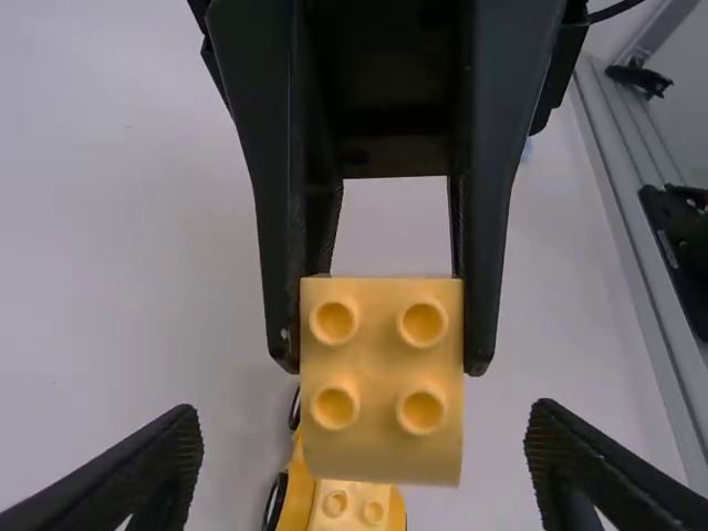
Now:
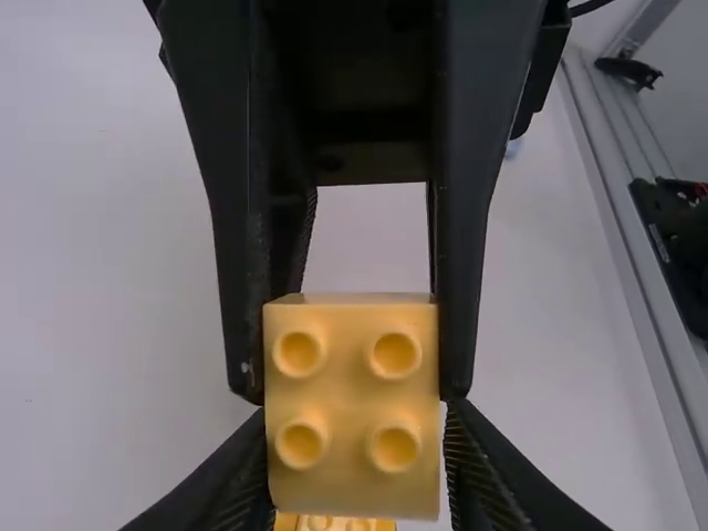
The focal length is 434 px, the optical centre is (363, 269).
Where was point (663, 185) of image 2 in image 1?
[672, 192]
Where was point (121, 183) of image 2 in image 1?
[142, 178]
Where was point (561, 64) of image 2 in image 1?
[575, 68]
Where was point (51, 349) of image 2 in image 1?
[75, 335]
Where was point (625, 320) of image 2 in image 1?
[633, 325]
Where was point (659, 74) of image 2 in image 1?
[670, 83]
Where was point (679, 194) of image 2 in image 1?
[688, 201]
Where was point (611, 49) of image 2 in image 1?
[622, 57]
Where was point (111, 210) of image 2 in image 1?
[132, 204]
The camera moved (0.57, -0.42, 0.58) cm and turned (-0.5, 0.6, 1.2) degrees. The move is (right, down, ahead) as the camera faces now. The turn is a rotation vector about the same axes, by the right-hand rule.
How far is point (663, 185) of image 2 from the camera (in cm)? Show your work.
Same point in image 1: (672, 192)
Lens distortion: small
Without the rotation = (672, 192) rotated by (0.5, -0.6, -1.2) degrees = (664, 182)
Disparity in y = 182 - 185 = -3 px, too small to triangulate
Depth by eye ~ 46.9 cm
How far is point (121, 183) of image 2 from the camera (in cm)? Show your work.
Same point in image 1: (142, 178)
Lens distortion: small
Without the rotation = (142, 178) rotated by (0.5, -0.6, -1.2) degrees = (134, 178)
Disparity in x = 134 - 121 = 13 px
Pixels from centre = 134 - 363 = -229 px
Depth = (focal length * move right - pixels from centre * move ahead) / disparity = (434 * 0.57 - (-229) * 0.58) / 13 = (247.38 - (-132.82)) / 13 = 380.2 / 13 = 29.2 cm
